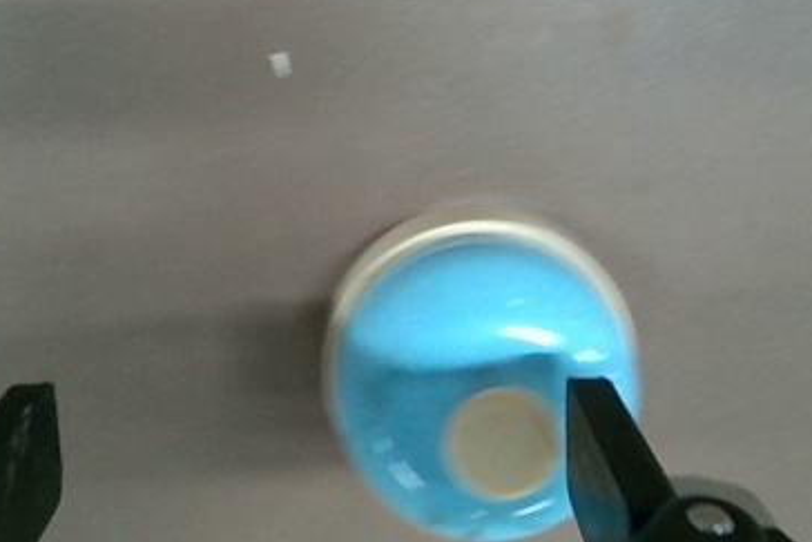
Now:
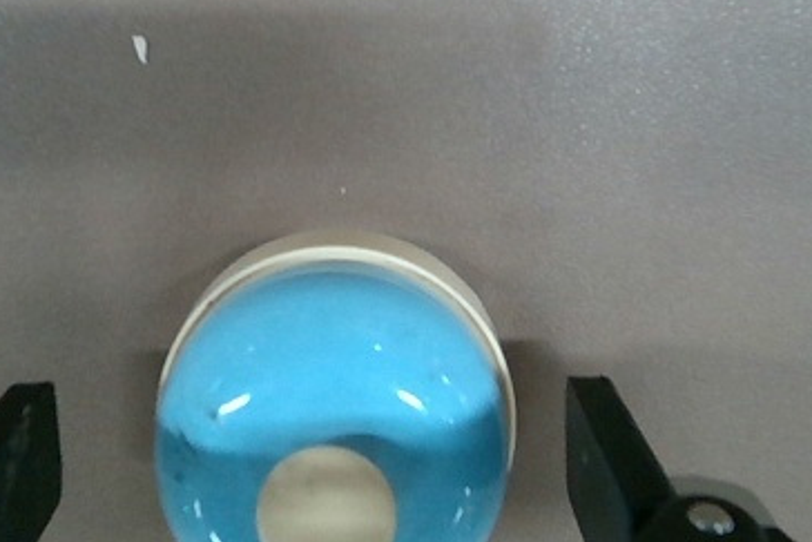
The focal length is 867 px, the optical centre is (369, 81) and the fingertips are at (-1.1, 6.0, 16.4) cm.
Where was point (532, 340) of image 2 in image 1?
[641, 284]
